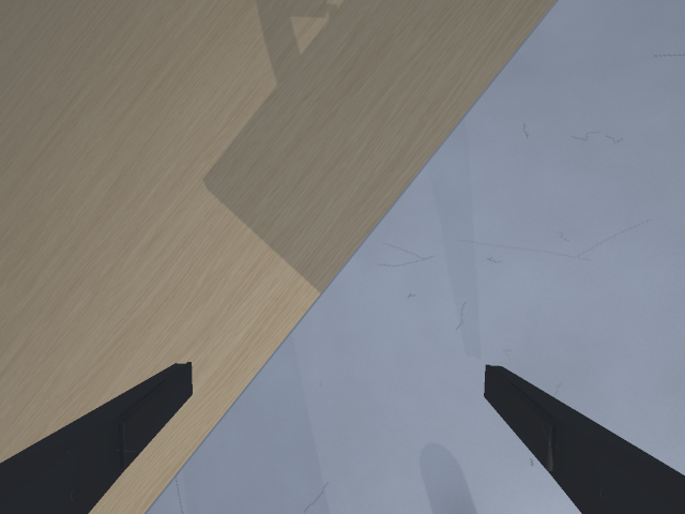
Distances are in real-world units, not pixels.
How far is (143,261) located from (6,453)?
862 mm

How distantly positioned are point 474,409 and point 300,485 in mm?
85

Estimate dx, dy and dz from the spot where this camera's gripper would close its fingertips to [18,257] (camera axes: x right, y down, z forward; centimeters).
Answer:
(-148.8, -4.4, 140.4)

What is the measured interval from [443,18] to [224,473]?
1307mm

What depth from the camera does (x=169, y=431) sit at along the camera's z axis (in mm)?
1012

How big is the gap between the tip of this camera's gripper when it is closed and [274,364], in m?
0.057

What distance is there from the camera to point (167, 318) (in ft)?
3.710

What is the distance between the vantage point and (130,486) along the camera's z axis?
1009 millimetres

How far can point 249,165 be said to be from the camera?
1.185 meters

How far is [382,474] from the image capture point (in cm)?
14.0

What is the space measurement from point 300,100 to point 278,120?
104 mm

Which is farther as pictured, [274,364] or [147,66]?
[147,66]

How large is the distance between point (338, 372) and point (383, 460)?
0.134 feet

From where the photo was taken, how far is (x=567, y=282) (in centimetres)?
13.5

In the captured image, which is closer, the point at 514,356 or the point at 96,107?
the point at 514,356

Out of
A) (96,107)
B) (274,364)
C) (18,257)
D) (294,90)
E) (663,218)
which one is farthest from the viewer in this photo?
(96,107)

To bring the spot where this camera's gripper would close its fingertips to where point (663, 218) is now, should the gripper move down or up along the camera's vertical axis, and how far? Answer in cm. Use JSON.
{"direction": "up", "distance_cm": 6.1}

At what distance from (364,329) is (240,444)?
8.5 centimetres

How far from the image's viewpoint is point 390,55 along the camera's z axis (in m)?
1.099

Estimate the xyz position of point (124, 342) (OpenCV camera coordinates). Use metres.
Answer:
(-0.766, 0.299, 1.170)

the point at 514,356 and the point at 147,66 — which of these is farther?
the point at 147,66

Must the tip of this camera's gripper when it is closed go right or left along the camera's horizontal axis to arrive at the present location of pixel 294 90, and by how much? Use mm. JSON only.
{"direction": "left", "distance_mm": 171}

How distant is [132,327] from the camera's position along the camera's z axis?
1.176m

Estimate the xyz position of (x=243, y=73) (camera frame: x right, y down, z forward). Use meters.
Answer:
(-0.395, -0.733, 1.327)

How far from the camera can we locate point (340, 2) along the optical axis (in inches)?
48.92

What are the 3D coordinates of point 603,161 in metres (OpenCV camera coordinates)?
(0.112, -0.041, 0.142)

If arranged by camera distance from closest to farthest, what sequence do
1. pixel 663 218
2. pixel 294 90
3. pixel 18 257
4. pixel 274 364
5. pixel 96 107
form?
1. pixel 663 218
2. pixel 274 364
3. pixel 294 90
4. pixel 18 257
5. pixel 96 107
